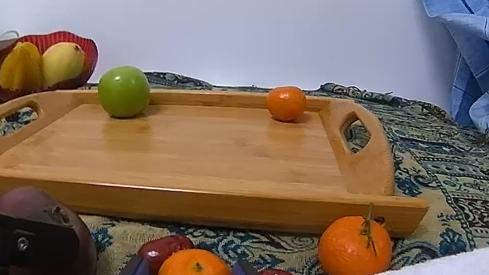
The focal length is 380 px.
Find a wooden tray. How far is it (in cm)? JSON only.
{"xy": [202, 156], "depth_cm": 31.2}
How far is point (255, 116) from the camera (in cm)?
41.0
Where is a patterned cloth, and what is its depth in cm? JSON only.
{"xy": [482, 200], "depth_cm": 24.8}
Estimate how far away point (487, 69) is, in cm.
57.7
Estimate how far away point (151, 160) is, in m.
0.305
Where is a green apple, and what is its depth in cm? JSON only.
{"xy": [123, 90], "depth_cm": 39.7}
